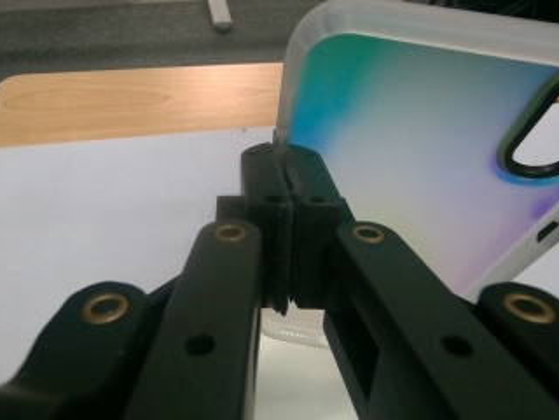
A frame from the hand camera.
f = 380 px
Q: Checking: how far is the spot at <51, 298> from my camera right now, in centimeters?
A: 21.3 cm
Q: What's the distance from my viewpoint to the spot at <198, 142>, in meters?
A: 0.292 m
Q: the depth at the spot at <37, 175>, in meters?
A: 0.249 m
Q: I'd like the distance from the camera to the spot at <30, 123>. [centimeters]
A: 29.4 cm
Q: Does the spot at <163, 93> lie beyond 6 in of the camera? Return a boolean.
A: true
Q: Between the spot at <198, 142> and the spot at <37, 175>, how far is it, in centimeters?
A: 11.6 cm
